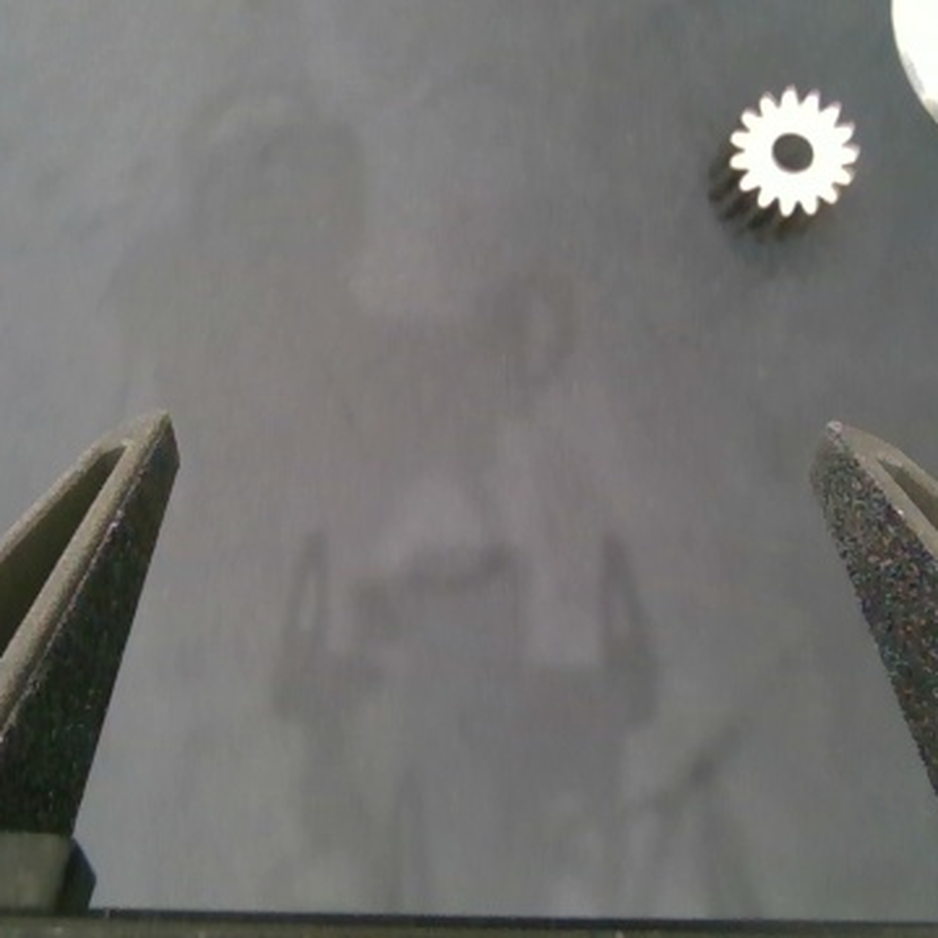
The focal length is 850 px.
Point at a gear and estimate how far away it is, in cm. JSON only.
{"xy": [793, 155], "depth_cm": 28.7}
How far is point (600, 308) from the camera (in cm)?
30.3
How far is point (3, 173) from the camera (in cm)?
30.4
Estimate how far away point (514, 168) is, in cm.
30.6
